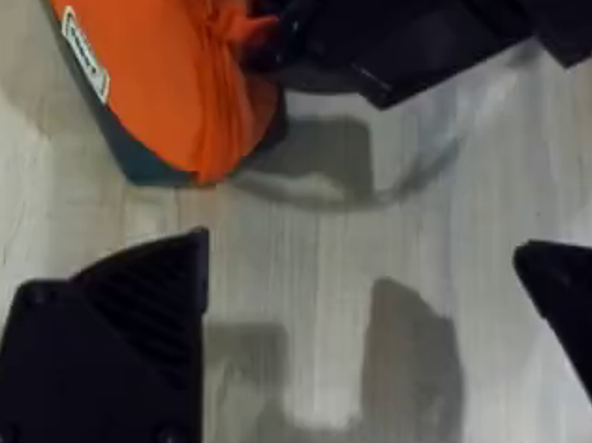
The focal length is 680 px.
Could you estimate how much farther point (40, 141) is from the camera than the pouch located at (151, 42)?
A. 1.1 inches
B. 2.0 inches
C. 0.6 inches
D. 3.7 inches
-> B. 2.0 inches
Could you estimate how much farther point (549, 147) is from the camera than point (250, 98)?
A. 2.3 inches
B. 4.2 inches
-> B. 4.2 inches
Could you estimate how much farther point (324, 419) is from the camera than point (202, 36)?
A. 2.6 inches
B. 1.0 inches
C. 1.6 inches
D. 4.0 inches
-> A. 2.6 inches
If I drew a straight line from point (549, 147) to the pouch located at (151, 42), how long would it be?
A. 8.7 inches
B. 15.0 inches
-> A. 8.7 inches
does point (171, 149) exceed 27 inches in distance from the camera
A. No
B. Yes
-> A. No
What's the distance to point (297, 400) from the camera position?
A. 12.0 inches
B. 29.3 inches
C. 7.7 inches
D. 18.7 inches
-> A. 12.0 inches
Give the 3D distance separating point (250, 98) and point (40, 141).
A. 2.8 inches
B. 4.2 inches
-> B. 4.2 inches
